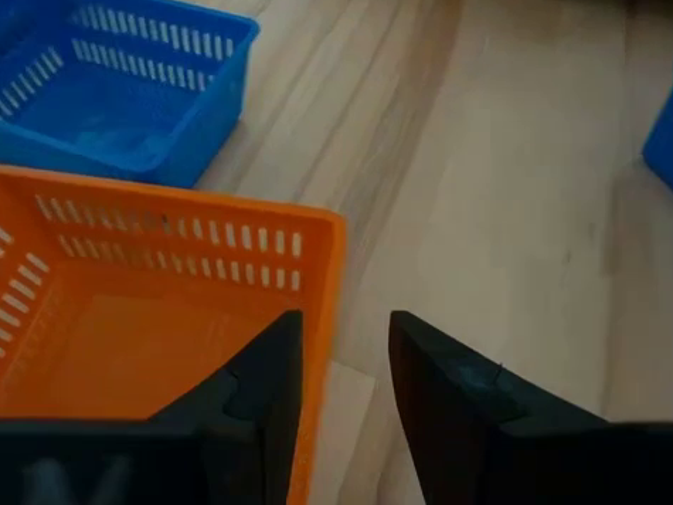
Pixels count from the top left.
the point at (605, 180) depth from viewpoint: 27.0 centimeters
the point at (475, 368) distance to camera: 7.6 centimeters
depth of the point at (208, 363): 20.0 centimeters
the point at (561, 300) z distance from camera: 22.8 centimeters
